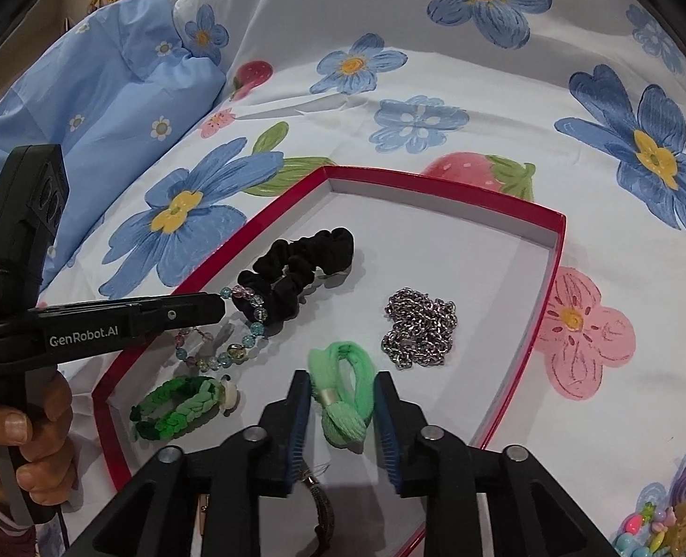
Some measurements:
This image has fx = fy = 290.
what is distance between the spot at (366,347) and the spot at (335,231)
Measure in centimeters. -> approx. 8.3 cm
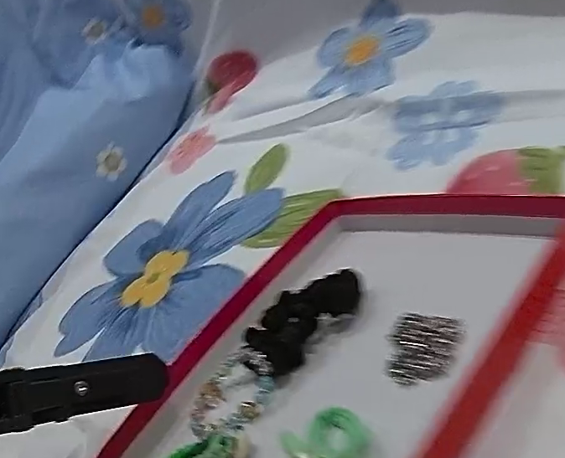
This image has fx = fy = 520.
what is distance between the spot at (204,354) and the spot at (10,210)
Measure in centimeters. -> approx. 48.1 cm
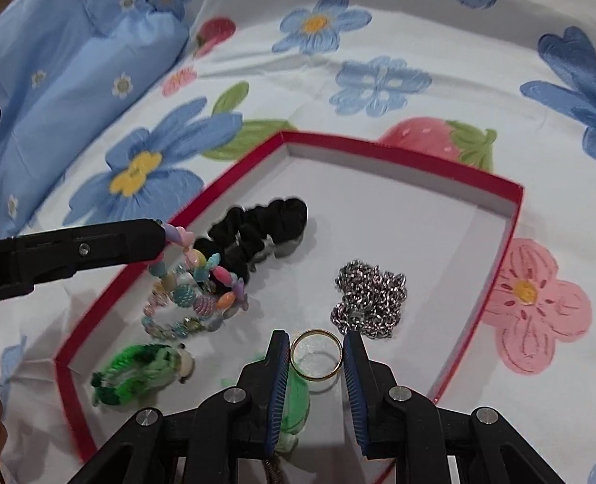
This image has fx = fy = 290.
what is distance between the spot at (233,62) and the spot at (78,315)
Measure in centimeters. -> approx. 41.2 cm
